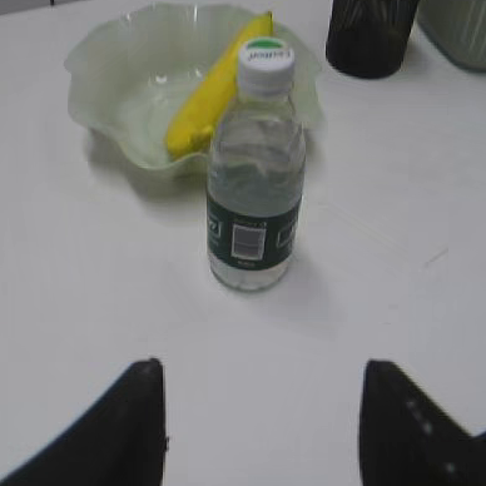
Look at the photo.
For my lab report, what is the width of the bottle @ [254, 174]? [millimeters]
56 mm
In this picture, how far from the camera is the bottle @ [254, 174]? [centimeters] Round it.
35 cm
